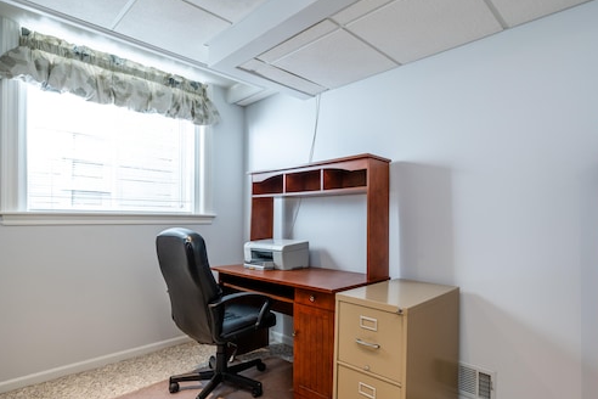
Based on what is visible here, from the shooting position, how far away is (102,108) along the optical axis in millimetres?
2900

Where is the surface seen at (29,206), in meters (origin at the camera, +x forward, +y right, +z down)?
(2.52, -1.89, 0.06)

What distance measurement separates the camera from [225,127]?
3.60 metres

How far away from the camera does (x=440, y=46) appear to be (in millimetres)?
2093

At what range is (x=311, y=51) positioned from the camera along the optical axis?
2.24m

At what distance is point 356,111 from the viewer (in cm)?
264

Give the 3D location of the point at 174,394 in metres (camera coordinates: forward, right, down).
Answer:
(2.24, -0.81, 1.29)

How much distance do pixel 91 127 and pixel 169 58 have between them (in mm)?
825

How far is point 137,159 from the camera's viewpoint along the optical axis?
3.10 metres

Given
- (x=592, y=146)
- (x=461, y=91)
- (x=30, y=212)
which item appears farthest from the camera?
(x=30, y=212)

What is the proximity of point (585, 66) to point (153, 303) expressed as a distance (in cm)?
338

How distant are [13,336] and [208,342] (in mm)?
1418

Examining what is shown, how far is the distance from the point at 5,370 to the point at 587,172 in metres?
3.65

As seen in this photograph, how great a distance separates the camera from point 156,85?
3.02 m

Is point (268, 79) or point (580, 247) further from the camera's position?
point (268, 79)

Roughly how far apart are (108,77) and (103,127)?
40 cm

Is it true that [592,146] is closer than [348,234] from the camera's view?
Yes

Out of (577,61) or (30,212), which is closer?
(577,61)

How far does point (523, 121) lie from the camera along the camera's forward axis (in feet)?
5.90

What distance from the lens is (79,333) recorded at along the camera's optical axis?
2635 millimetres

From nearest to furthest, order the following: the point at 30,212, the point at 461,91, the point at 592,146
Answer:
the point at 592,146 → the point at 461,91 → the point at 30,212

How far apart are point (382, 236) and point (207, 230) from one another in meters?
1.87

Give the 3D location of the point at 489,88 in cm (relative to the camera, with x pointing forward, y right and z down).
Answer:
(194, 111, -64)
